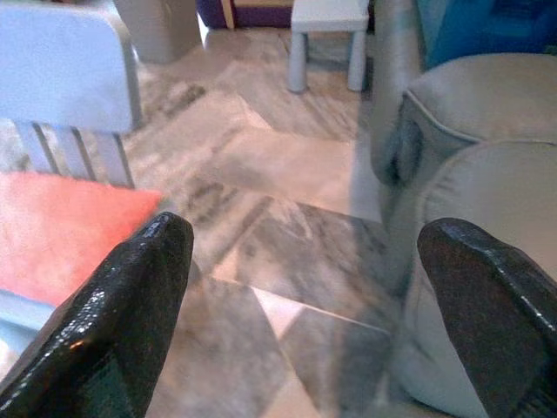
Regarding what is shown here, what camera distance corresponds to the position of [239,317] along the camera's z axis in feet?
2.862

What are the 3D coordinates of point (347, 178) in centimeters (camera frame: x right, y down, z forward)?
(22.6, -9.1, 114.5)

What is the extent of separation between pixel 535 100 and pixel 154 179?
1.084 meters

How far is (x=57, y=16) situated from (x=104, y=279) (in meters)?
0.589

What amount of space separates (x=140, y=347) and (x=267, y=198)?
1.051 m

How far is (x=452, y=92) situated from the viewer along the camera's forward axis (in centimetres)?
45.3

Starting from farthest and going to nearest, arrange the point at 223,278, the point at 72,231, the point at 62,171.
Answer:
the point at 223,278 > the point at 62,171 > the point at 72,231

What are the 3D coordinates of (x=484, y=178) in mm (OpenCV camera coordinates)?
(195, -27, 333)

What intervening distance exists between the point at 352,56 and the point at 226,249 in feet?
2.968

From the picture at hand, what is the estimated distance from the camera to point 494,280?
69 millimetres

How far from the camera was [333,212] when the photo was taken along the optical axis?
3.465 feet

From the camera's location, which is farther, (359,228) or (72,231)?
(359,228)

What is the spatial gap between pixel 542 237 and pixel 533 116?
0.164 metres

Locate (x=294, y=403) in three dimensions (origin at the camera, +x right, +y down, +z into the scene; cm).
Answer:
(3.6, 41.6, 74.6)

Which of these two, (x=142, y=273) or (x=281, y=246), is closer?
(x=142, y=273)

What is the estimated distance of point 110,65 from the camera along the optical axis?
1.709 ft

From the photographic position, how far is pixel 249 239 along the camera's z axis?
1.017 meters

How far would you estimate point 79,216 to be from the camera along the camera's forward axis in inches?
23.99

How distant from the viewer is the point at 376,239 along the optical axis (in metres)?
0.982

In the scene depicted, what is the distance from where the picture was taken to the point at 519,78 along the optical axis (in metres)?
0.426

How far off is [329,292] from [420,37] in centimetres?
63.0

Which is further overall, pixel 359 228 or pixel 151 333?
pixel 359 228

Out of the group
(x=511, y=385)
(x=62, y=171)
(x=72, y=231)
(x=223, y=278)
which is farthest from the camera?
(x=223, y=278)
